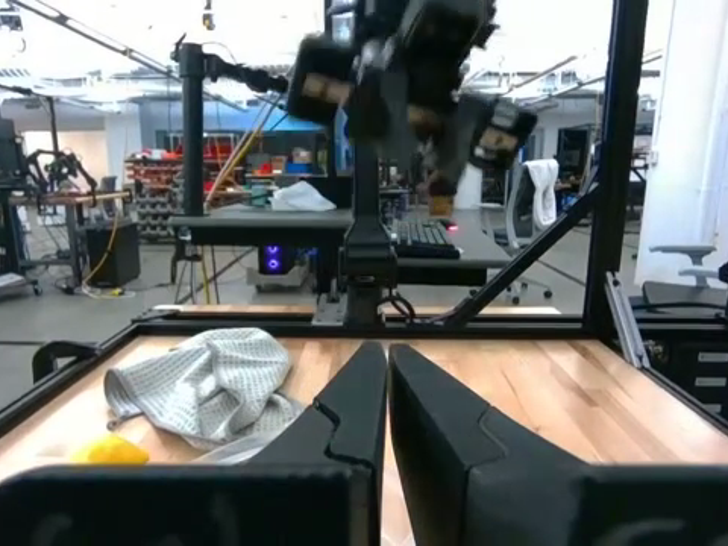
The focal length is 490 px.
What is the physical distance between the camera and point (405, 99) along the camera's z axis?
0.328 m

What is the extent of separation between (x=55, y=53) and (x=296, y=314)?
5.158 m

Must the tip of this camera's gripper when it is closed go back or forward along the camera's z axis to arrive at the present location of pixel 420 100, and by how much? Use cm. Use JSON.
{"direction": "forward", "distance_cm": 24.6}

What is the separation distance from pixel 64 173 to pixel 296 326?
4148 millimetres

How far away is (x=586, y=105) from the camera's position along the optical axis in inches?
177.80

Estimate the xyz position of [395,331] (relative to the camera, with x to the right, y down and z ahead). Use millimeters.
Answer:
(49, 93, 788)

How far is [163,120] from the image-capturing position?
15.872 ft

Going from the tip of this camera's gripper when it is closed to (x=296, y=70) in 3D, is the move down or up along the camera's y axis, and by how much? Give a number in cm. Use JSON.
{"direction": "up", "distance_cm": 16.2}

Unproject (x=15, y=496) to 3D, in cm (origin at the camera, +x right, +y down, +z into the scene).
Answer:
(-2.5, 1.6, 3.4)

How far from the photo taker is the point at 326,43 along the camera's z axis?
0.340 metres

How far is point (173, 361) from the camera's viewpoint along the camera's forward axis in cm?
58.6

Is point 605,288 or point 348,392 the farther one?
point 605,288

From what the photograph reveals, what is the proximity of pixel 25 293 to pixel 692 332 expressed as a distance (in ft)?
14.321

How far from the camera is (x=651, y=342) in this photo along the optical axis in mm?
773

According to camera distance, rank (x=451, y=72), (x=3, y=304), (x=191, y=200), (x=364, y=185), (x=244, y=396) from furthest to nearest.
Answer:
(x=3, y=304) → (x=191, y=200) → (x=364, y=185) → (x=244, y=396) → (x=451, y=72)

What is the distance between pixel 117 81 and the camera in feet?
15.415

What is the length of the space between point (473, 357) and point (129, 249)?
3.803 metres

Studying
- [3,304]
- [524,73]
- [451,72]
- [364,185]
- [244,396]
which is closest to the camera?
[451,72]

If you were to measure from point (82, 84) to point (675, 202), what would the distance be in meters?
5.224

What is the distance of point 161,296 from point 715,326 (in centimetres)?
358.6

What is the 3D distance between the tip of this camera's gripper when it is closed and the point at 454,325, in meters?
0.710

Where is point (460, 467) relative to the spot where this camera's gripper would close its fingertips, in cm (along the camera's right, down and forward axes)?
(0.7, 0.4, -5.0)

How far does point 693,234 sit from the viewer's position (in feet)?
11.148

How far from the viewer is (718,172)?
332.5cm

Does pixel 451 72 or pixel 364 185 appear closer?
pixel 451 72

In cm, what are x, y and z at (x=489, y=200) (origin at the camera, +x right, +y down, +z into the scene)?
(103.3, -59.7, 413.7)
